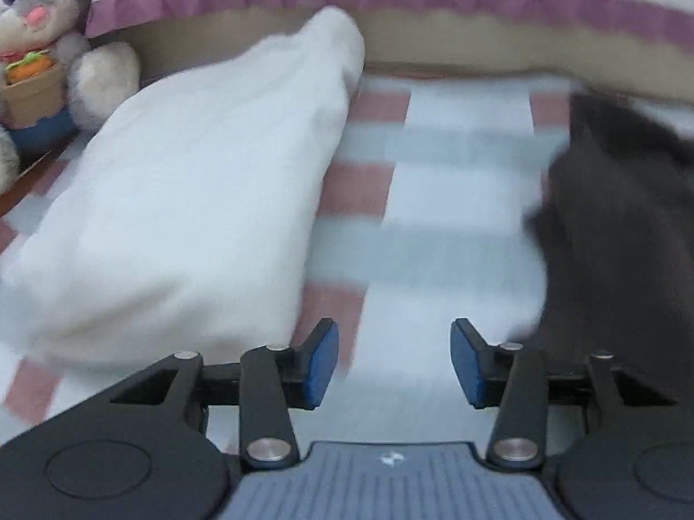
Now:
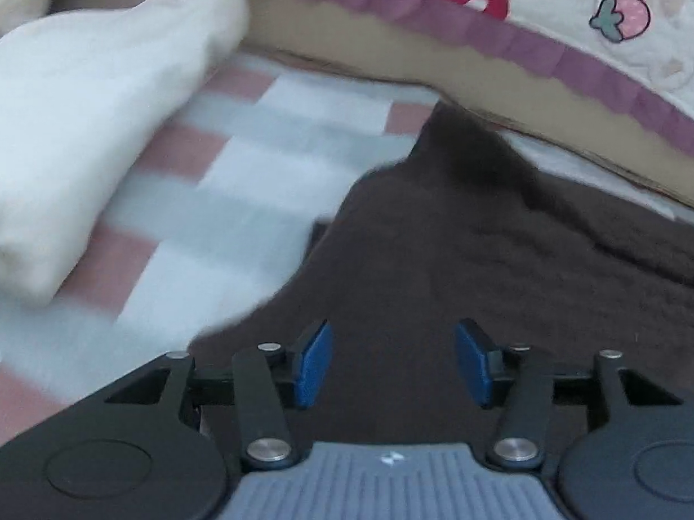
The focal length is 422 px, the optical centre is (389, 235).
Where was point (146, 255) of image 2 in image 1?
[358, 301]
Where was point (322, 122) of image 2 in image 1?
[475, 131]
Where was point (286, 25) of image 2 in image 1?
[401, 40]
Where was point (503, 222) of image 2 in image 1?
[669, 197]
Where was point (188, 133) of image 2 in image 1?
[352, 170]
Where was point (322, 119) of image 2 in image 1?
[473, 127]
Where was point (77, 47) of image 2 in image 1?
[204, 110]
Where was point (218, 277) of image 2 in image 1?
[440, 307]
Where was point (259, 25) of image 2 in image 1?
[372, 44]
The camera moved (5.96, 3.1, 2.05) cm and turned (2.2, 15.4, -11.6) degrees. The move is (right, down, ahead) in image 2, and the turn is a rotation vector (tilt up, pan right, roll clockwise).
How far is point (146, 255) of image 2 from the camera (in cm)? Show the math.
Match in image 1: (358, 301)
Lens distortion: too large to triangulate
Estimated depth ≈ 25.6 cm
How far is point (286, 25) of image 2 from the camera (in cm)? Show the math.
Match in image 1: (401, 40)
Lens distortion: too large to triangulate
Estimated depth ≈ 46.4 cm
